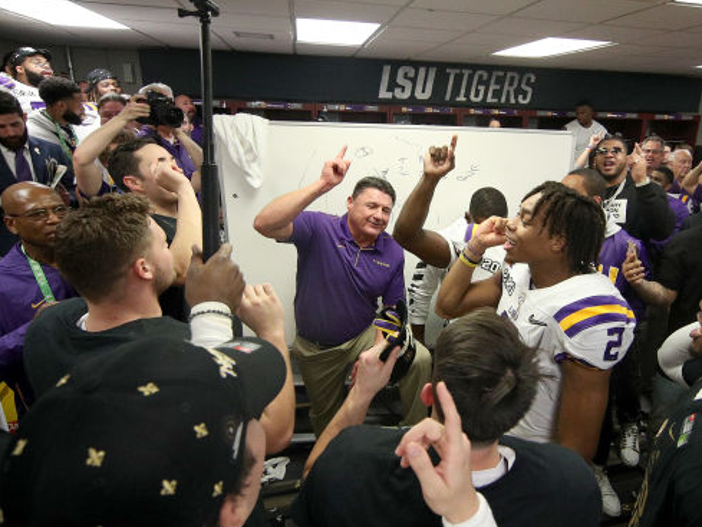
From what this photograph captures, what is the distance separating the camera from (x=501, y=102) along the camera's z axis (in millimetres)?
8072

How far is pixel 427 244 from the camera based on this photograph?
2659 mm

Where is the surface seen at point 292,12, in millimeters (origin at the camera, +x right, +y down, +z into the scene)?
(-459, -2446, 4691)

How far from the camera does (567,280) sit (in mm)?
1643

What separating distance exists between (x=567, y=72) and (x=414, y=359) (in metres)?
7.57

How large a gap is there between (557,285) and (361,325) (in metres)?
1.22

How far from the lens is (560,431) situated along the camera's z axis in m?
1.54

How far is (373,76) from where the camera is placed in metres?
7.98

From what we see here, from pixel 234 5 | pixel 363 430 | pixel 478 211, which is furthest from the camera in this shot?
pixel 234 5

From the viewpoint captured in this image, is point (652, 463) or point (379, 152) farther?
point (379, 152)

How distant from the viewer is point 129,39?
740 cm

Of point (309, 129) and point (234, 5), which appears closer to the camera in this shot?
point (309, 129)

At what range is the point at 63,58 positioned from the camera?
8.51 meters

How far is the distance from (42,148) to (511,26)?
4231mm

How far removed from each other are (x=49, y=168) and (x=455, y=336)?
3634 millimetres

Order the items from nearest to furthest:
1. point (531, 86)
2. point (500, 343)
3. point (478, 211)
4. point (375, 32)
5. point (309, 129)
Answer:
point (500, 343) < point (478, 211) < point (309, 129) < point (375, 32) < point (531, 86)

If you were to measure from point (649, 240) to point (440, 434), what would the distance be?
2911 mm

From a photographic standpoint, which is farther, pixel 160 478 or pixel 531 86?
pixel 531 86

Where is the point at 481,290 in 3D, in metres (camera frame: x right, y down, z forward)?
(0.68, 0.13, 2.19)

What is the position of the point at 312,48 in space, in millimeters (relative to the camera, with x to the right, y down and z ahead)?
(-413, -3237, 7185)

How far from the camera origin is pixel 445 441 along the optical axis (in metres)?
0.87

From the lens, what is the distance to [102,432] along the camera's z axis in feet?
1.99

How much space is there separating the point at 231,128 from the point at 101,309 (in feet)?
7.61
